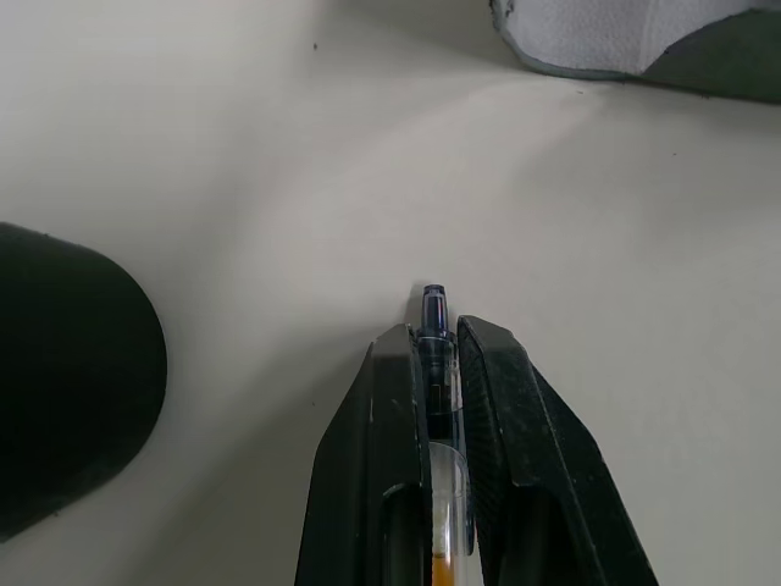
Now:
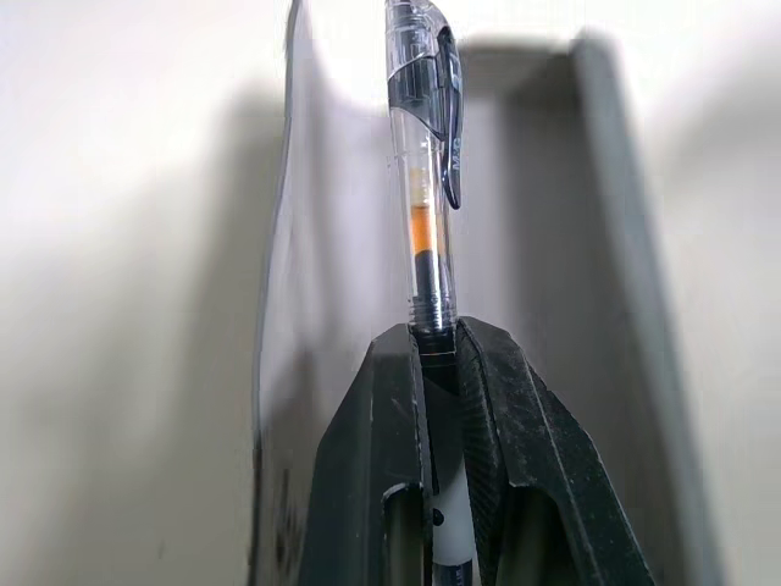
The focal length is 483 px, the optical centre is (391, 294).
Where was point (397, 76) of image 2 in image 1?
moved
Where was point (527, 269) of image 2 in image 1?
out of view
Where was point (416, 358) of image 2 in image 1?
on the gripper
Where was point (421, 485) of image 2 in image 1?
on the gripper
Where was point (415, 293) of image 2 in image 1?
moved
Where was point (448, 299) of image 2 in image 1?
moved
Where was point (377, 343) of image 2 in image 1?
on the gripper
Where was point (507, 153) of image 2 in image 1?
out of view
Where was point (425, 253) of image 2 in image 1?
moved
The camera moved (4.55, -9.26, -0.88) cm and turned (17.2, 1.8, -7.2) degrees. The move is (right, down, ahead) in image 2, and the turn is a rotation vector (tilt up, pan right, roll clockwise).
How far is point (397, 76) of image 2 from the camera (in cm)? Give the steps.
In image 1: it moved, so can't triangulate
Depth by eye ~ 10.8 cm
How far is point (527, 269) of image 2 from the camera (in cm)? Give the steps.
In image 1: out of view, so can't triangulate
Depth by eye ~ 15.2 cm
